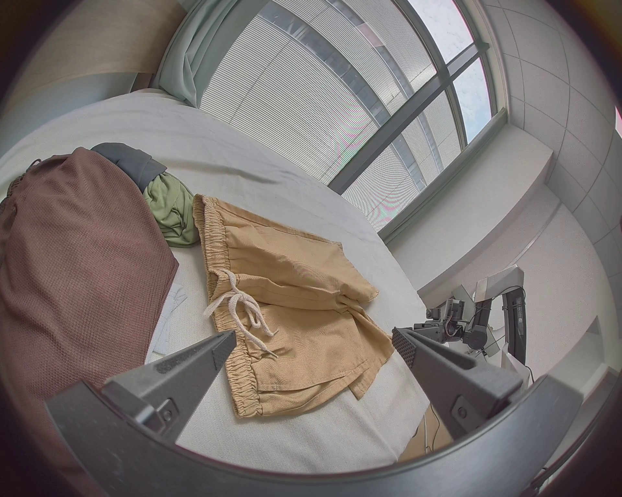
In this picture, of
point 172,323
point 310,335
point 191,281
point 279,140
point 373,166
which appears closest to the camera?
point 172,323

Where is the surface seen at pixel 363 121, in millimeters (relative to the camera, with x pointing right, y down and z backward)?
(433, -1035, -1125)

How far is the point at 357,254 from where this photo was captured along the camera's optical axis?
683 millimetres

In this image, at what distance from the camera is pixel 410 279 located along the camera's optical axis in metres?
1.838

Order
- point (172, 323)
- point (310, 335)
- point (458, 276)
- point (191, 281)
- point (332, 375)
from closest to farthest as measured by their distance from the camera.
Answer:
point (172, 323)
point (191, 281)
point (332, 375)
point (310, 335)
point (458, 276)

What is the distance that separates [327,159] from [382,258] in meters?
0.933

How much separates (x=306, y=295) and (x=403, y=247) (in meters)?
2.077

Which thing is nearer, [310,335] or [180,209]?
[180,209]

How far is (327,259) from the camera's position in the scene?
0.476 meters

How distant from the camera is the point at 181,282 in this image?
7.19 inches

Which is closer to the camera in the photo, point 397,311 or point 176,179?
point 176,179

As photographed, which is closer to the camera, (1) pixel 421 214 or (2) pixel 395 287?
(2) pixel 395 287

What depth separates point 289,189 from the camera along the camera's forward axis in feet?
2.192

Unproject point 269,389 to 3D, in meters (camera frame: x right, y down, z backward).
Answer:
(-0.047, 0.163, -0.155)

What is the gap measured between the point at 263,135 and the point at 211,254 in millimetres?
1146

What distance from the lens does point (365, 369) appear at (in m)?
0.261

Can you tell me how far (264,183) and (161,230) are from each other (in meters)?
0.408

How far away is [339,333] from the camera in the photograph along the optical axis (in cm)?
30.3

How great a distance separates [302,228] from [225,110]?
38.65 inches

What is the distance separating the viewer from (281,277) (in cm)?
24.1

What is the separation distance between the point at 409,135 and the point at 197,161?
169.3 cm

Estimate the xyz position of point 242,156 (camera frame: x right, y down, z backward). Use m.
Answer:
(-0.268, -0.367, -0.585)

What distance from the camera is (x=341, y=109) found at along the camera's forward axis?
100.8cm
